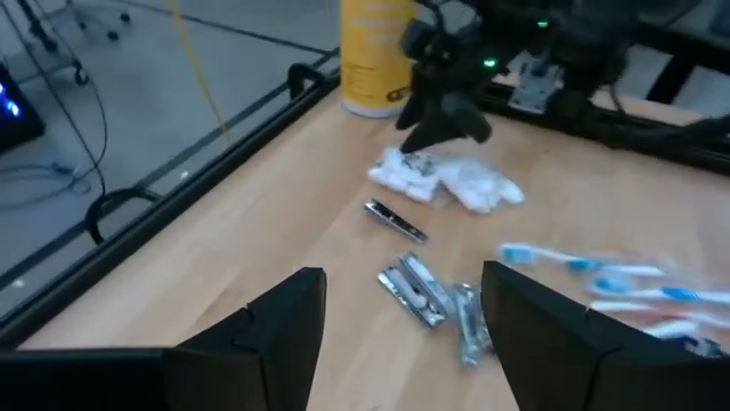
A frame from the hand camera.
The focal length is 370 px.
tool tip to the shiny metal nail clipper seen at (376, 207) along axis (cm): 29.8
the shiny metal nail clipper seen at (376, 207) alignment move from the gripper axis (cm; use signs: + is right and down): -0.1, 8.6
